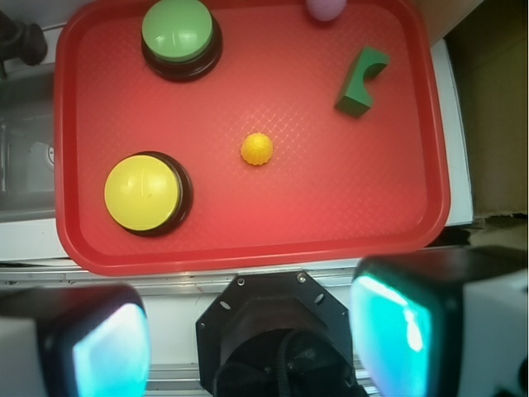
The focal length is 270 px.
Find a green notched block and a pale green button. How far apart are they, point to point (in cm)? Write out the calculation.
Green notched block: pixel (355, 101), depth ≈ 26.1 cm
Pale green button: pixel (177, 29), depth ≈ 26.1 cm
Difference in the image plane ≈ 19.0 cm
Depth difference = 26.1 − 26.1 = 0.0 cm
Total distance = √(difference in the image plane² + depth difference²) = √(19.0² + 0.0²) = 19.0 cm
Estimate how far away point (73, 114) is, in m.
0.287
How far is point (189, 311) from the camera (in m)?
0.292
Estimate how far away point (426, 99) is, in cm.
28.3
